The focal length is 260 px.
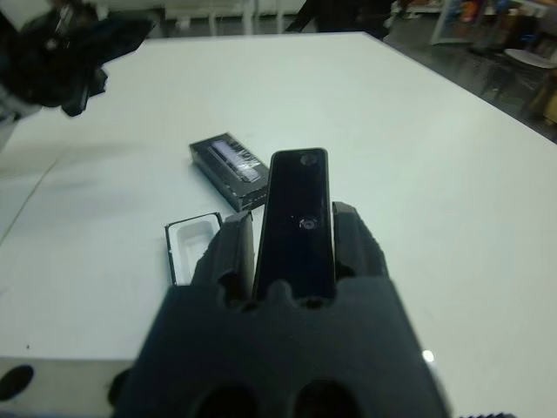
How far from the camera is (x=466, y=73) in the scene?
266.1 cm

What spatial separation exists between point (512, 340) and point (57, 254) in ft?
1.31

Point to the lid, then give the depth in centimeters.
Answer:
(230, 167), 28.9 centimeters

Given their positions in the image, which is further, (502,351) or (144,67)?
(144,67)

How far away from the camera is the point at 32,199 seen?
27.7cm

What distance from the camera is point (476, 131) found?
1.363 feet

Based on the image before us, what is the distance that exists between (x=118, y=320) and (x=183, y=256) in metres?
0.07

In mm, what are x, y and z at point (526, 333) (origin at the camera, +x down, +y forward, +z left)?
(90, 208, -198)

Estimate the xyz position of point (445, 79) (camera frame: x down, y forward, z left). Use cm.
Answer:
(-31.0, 55.2, -34.0)

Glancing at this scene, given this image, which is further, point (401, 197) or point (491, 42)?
point (491, 42)

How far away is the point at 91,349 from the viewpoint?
0.605ft

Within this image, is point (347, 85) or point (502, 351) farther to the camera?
point (347, 85)

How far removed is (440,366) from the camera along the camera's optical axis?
0.19 m

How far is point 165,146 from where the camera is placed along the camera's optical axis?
13.91 inches

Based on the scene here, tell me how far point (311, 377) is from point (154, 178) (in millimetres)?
319

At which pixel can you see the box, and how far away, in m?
(191, 246), 0.241 m

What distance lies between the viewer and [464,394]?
0.18m

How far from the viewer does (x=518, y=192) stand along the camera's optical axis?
12.61 inches

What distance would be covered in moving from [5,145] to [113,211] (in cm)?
23.8
